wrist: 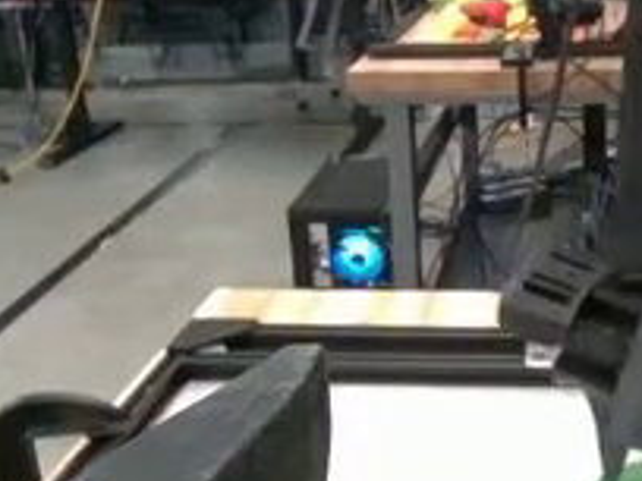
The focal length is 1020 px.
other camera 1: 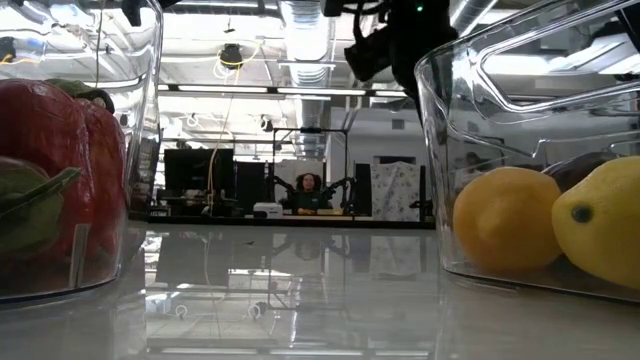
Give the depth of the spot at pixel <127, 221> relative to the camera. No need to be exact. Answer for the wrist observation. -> 3.7 meters or so.
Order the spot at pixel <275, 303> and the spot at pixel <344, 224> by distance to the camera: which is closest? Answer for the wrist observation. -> The spot at pixel <275, 303> is nearer the lens.
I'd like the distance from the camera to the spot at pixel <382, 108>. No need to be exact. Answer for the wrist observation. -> The camera is 2.1 meters from the spot at pixel <382, 108>.
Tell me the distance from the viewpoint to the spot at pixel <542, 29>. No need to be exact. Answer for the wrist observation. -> It's 2.0 meters away.
